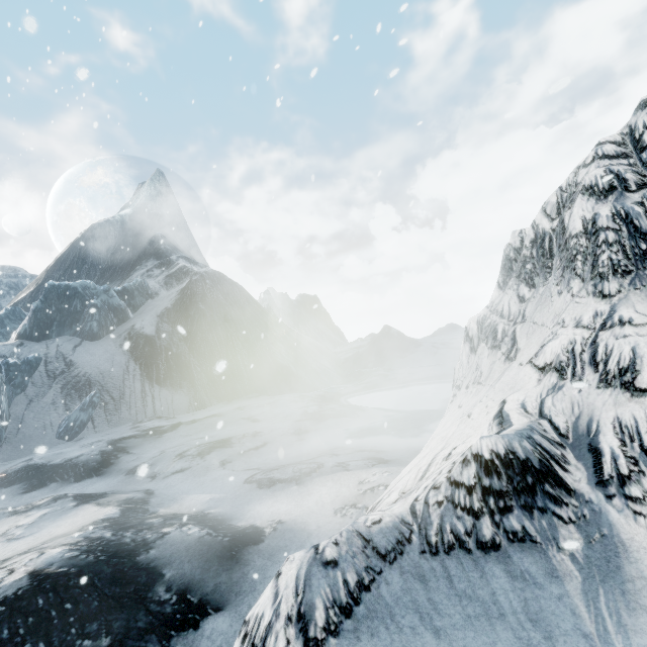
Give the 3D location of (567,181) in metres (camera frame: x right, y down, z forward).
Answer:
(3.03, -1.76, 4.02)

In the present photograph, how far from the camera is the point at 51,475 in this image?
859 cm

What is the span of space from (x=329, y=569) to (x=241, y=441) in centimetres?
816

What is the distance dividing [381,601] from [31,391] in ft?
69.4

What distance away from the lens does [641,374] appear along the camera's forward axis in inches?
86.3

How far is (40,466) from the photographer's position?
29.9ft

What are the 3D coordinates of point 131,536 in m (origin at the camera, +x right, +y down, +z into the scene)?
(-2.29, 2.54, 3.87)

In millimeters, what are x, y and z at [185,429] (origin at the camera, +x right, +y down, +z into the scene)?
(-5485, 4199, 12859)

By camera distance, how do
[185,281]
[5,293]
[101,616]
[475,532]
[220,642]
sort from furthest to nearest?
[5,293] → [185,281] → [101,616] → [220,642] → [475,532]

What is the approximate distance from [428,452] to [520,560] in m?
1.23

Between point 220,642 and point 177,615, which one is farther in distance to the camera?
point 177,615

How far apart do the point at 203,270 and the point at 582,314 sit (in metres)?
26.6

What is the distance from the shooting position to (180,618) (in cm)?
278

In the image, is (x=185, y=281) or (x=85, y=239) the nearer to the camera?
(x=185, y=281)

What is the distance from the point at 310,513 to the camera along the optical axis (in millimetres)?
4523

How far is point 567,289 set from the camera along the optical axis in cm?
328

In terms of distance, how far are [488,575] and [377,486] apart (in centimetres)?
321

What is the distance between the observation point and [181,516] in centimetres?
477

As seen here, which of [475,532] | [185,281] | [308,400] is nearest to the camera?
[475,532]

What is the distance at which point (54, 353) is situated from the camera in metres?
18.9

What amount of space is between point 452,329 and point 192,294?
4821 cm

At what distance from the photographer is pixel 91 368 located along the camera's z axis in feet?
59.1

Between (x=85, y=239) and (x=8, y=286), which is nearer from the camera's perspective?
(x=85, y=239)
